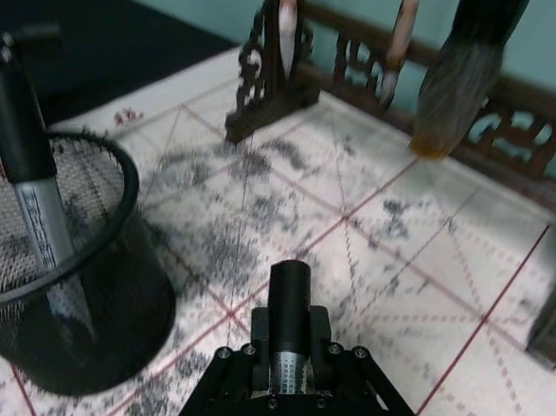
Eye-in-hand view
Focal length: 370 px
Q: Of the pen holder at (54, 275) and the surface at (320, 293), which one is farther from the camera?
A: The surface at (320, 293).
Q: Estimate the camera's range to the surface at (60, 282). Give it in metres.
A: 0.116 metres.
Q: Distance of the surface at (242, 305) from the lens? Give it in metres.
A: 0.212 metres.
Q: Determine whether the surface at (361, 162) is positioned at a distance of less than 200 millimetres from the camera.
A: No.
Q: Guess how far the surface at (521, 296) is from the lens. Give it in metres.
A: 0.218 metres.
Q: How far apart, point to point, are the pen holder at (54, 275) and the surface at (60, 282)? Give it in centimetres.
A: 0.3 centimetres.
